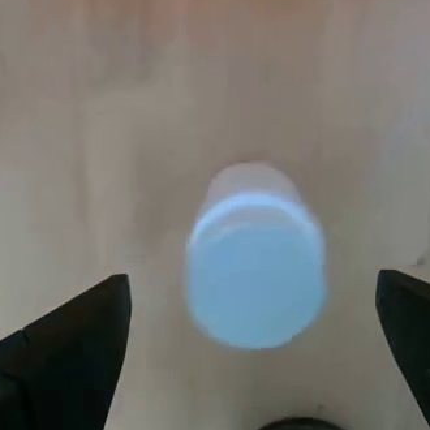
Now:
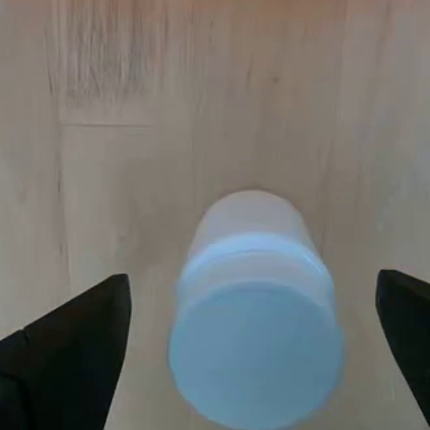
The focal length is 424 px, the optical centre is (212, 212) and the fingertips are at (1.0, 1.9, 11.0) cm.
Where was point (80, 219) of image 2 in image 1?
[100, 200]
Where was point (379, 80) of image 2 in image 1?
[357, 67]
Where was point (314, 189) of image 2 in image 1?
[306, 164]
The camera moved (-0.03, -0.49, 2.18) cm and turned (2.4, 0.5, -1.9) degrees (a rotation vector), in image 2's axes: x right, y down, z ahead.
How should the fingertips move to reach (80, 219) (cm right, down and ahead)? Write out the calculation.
In image 1: (100, 200)
Lens distortion: small
Without the rotation = (100, 200) rotated by (-2.4, -0.5, 1.9) degrees = (96, 214)
Parallax in x = 96 - 80 = 16 px
Pixels from centre = 96 - 212 = -116 px
Depth = (focal length * move right - pixels from centre * move ahead) / parallax = (424 * (-0.03) - (-116) * 2.18) / 16 = (-12.72 - (-252.88)) / 16 = 240.16 / 16 = 15.0 cm
Right of the camera = (x - centre x) * depth / focal length = (80 - 212) * 15.0 / 424 = -4.7 cm
Down from the camera = (y - centre y) * depth / focal length = (219 - 212) * 15.0 / 424 = 0.2 cm
Offset = (right, down, depth) - fingertips = (-4.7, 0.2, 15.0) - (1.0, 1.9, 11.0) = (-5.7, -1.7, 4.0) cm
Is that point where the fingertips would close? no
